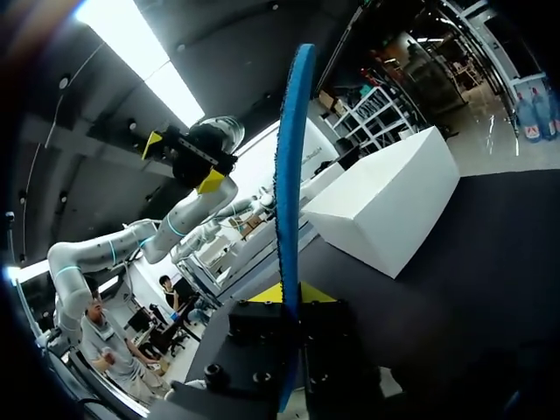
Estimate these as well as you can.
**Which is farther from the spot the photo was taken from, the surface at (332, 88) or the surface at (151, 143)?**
The surface at (332, 88).

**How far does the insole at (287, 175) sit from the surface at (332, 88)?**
~489.2cm.

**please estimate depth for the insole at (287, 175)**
~6.6cm.

